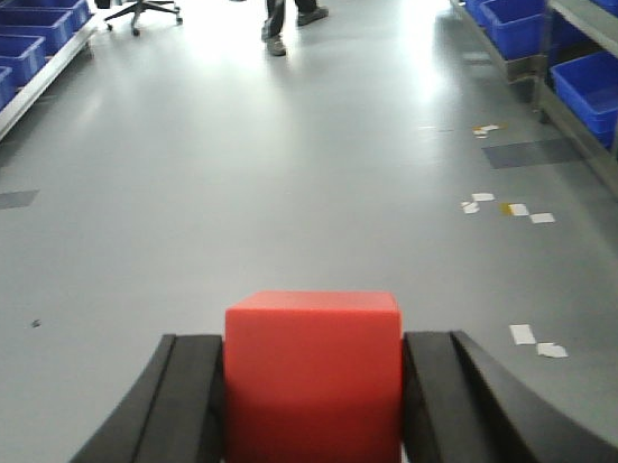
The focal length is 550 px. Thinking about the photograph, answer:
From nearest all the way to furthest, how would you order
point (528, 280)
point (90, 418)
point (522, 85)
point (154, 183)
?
point (90, 418) < point (528, 280) < point (154, 183) < point (522, 85)

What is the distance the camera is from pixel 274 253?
1.78 metres

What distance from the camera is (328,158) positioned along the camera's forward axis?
2226mm

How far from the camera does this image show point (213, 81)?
120.77 inches

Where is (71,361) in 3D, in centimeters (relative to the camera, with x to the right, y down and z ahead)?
(-64.2, 35.2, 151.7)

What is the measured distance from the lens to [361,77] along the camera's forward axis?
2857 mm

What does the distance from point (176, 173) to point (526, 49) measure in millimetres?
1522

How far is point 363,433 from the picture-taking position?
0.348 feet

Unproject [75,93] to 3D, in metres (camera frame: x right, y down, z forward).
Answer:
(-1.316, -0.781, 3.138)

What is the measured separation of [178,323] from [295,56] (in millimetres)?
2123

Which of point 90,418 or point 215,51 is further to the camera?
point 215,51

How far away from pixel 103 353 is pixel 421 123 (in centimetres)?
155.9

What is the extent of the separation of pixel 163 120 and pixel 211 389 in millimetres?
2772

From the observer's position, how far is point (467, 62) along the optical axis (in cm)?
283.5

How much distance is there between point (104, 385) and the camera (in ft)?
4.71

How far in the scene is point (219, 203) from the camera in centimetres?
205.9

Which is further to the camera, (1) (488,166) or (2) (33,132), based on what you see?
(2) (33,132)

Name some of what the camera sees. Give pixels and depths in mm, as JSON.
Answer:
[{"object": "red cube", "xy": [311, 390], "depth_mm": 106}, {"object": "floor", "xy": [289, 172], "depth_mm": 2184}]
